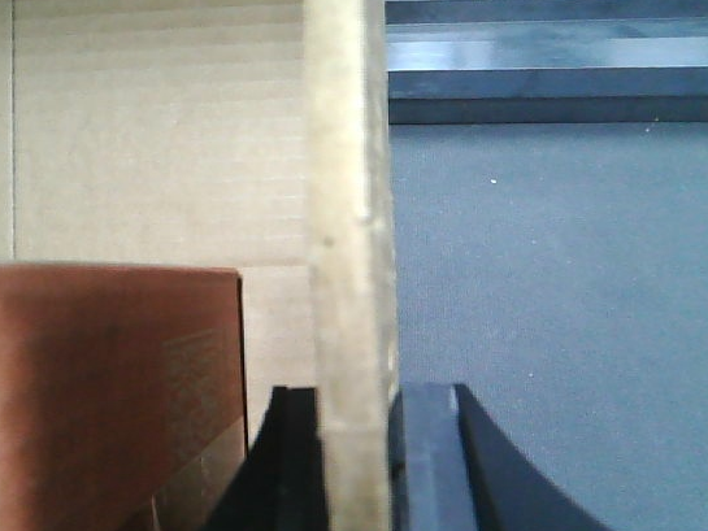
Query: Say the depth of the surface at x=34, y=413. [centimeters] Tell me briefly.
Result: It's roughly 11.2 centimetres from the lens.
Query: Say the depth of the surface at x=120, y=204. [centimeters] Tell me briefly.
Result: It's roughly 27.5 centimetres from the lens.
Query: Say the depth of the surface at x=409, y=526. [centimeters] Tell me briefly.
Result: It's roughly 7.4 centimetres from the lens.
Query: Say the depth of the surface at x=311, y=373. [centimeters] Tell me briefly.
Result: It's roughly 26.3 centimetres from the lens.
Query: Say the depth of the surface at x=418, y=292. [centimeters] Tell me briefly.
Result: It's roughly 59.1 centimetres from the lens.
